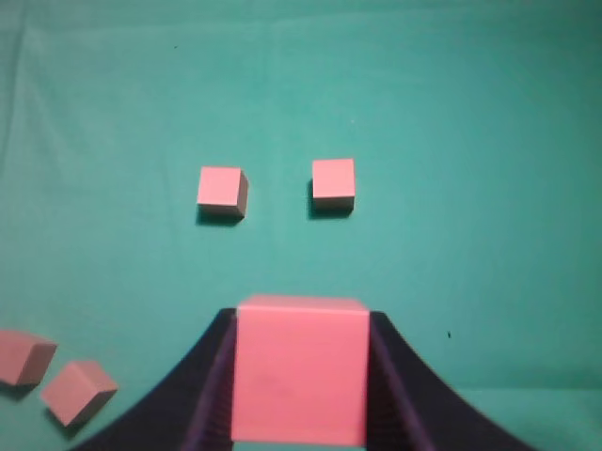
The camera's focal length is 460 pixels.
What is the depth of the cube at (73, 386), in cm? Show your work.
Actual span ≈ 3.7 cm
Edge pixels: (59, 373), (97, 410)
Span in the image = √((97 − 59)² + (410 − 373)²) = 53 px
Distance = focal length × actual span / span in the image = 460 × 3.7 / 53 = 32.1 cm
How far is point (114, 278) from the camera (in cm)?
35.8
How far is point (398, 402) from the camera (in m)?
0.083
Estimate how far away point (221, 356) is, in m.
0.093
